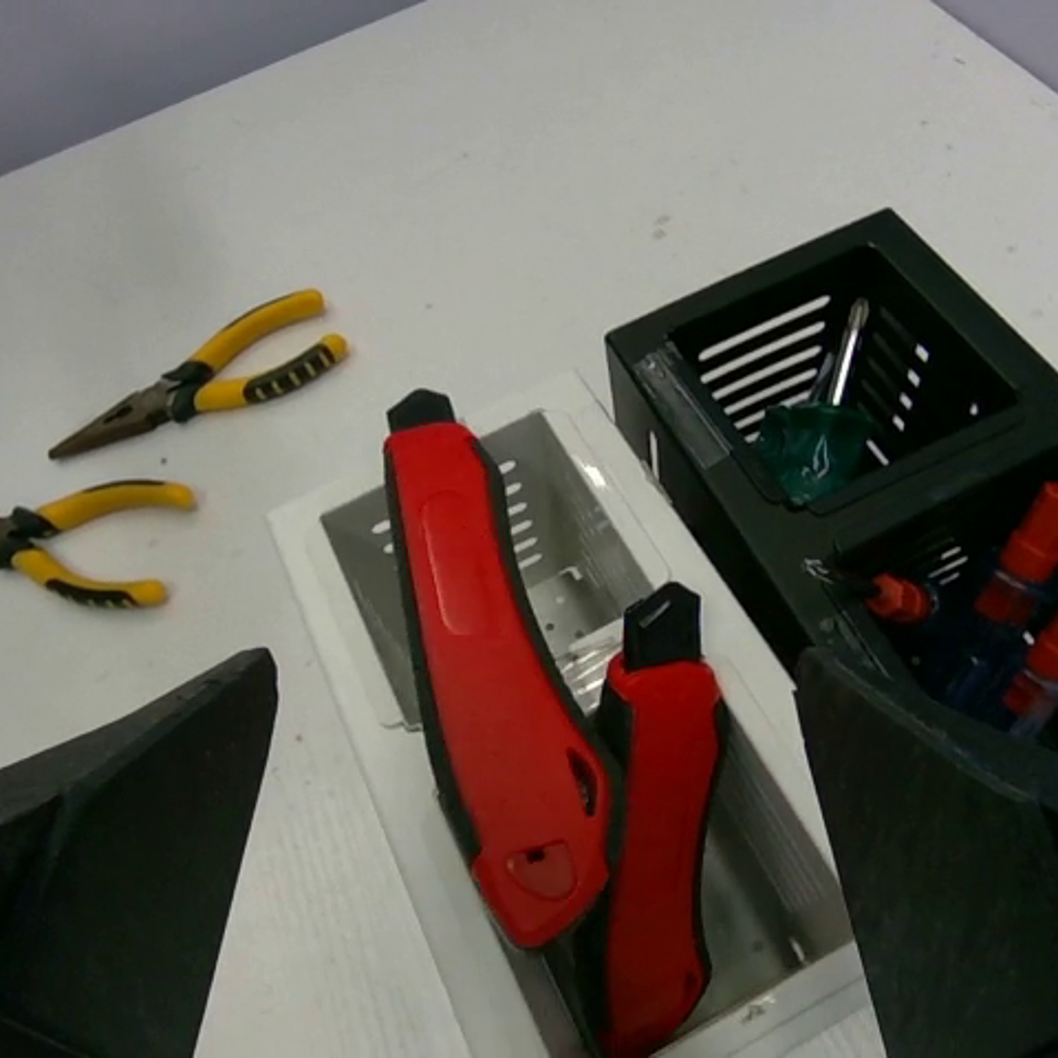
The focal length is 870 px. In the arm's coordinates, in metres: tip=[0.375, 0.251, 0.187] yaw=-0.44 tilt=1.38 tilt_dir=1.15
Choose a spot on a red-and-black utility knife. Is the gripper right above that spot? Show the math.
Red-and-black utility knife: at (525, 787)
Where the gripper would land: (564, 752)
Error right in the picture: about -0.009 m
Error up in the picture: about -0.007 m
Picture right, in the arm's axes = (cos(yaw), sin(yaw)) = (cos(-0.44), sin(-0.44)) = (0.905, -0.426)
Picture up, in the arm's axes = (-sin(yaw), cos(yaw)) = (0.426, 0.905)
Move = error right * picture right + error up * picture up = -0.009 * (0.905, -0.426) + (-0.007) * (0.426, 0.905) = (-0.011, -0.003) m
New position = tip + move = (0.375, 0.251) + (-0.011, -0.003) = (0.364, 0.248) m
Distance to move = sqrt((-0.011)^2 + (-0.003)^2) = 0.011 m
Lined up (within 0.02 m)? 0.011 < 0.02, so yes
